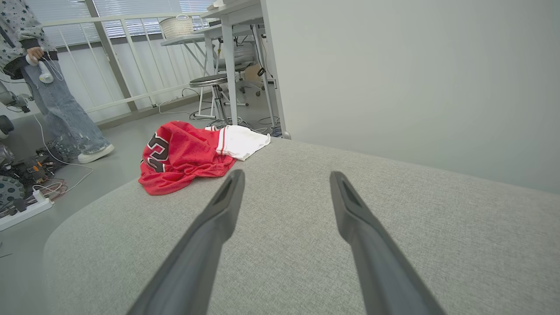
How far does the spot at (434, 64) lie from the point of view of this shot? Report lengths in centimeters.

45.7 cm

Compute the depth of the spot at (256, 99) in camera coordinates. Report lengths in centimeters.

274.7 cm

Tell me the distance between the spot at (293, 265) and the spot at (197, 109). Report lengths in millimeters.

2719 mm

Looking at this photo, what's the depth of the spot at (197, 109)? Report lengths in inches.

104.2 in

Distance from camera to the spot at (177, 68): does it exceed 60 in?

Yes

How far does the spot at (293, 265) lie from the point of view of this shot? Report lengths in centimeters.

22.4 cm

